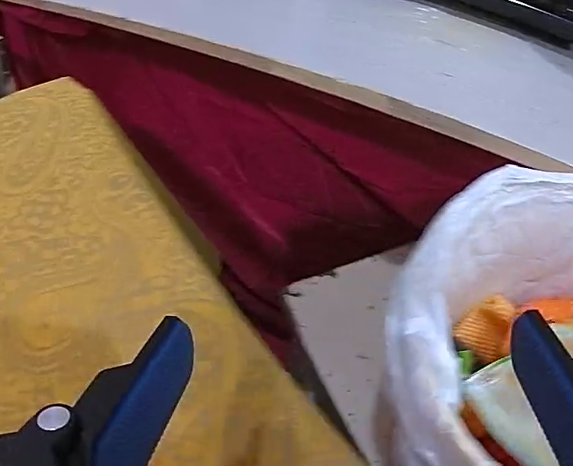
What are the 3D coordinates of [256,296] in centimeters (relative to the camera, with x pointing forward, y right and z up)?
(91.3, -5.8, -12.1)

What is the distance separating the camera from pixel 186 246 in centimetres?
31.1

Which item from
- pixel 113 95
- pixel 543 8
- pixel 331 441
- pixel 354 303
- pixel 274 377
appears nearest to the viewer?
pixel 331 441

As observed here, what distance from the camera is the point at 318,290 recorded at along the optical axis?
0.563 m

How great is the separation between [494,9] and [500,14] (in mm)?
11

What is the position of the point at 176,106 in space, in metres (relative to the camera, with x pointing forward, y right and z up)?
(0.652, -0.159, 0.175)

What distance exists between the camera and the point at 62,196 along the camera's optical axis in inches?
13.04

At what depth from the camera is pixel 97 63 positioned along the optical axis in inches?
26.05

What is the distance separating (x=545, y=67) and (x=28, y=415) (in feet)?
1.708

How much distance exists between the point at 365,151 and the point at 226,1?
9.05 inches

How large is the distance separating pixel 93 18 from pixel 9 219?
0.957 feet

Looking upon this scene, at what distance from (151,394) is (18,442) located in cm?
3.1

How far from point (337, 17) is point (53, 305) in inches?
14.95

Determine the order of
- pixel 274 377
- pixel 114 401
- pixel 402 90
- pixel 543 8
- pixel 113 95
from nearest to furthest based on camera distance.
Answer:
1. pixel 114 401
2. pixel 274 377
3. pixel 402 90
4. pixel 543 8
5. pixel 113 95

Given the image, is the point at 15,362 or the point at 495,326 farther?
the point at 495,326

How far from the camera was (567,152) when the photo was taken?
0.322 m

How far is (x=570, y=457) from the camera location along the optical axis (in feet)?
0.233

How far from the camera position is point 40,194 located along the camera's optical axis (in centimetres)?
33.1

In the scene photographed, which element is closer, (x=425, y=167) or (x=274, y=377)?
(x=274, y=377)

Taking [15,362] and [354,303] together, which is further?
[354,303]

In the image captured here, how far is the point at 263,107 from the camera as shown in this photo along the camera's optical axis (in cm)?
58.2

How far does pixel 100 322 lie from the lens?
0.872 feet

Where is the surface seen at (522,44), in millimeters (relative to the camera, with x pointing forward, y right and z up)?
(439, 250, 200)
